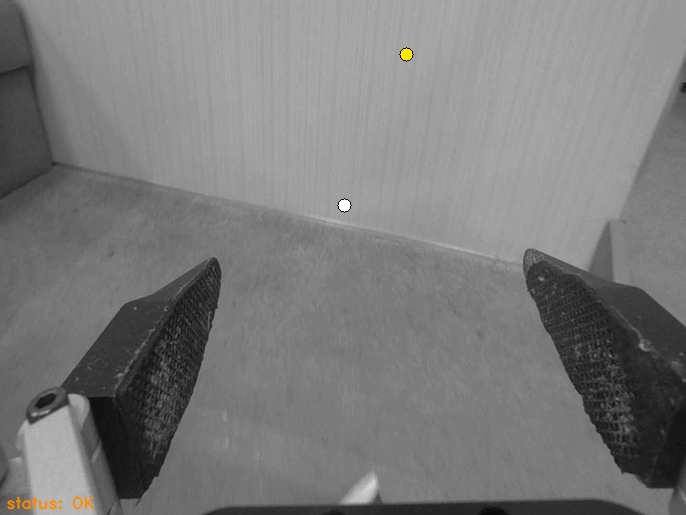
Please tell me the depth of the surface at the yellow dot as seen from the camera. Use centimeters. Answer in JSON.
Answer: {"answer_cm": 59.6}
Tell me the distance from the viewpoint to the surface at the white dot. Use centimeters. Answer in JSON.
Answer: {"answer_cm": 78.1}
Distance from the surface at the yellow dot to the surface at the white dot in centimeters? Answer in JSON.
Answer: {"answer_cm": 26.5}
